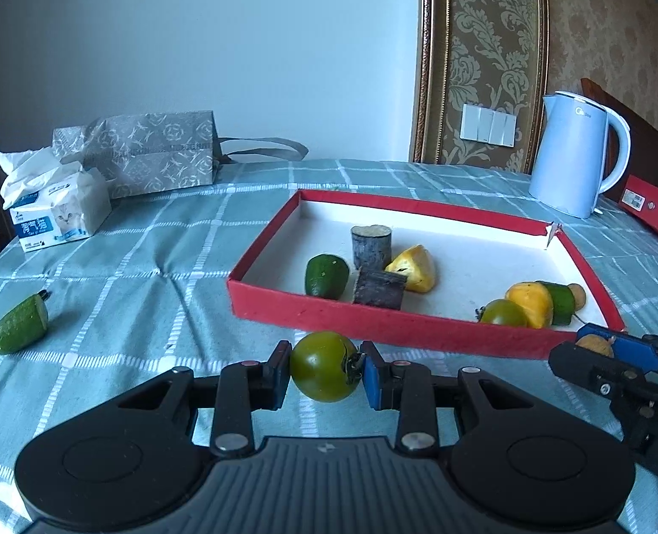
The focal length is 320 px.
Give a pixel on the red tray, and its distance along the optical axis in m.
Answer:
[372,325], 0.199 m

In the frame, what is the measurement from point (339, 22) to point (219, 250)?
0.602m

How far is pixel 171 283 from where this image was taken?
25.4 centimetres

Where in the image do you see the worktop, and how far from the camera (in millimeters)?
(117, 261), 279 millimeters

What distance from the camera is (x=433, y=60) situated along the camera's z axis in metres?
0.576

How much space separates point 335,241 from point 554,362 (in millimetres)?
238

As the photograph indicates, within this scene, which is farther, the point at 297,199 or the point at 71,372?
the point at 297,199

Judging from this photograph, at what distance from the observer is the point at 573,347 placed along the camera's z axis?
0.119m

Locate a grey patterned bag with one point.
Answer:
[159, 151]

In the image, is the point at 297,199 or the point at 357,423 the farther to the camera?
the point at 297,199

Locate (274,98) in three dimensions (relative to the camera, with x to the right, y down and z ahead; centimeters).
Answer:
(-12.2, -38.2, 64.1)

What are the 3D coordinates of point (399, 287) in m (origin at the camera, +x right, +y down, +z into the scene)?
(0.047, 0.014, 0.208)

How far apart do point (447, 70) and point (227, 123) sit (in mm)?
524

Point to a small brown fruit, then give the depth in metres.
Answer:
(577, 295), 0.224 metres

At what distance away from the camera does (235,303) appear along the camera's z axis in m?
0.216

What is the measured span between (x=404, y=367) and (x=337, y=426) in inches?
3.31

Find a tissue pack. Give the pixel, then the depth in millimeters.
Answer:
(57, 211), 283 millimeters

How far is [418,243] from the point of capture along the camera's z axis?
1.067 feet

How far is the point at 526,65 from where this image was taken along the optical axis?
596 mm

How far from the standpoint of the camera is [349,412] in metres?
0.166

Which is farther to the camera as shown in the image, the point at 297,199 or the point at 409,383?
the point at 297,199

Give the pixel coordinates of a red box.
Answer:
(645,202)

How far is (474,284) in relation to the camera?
269 millimetres
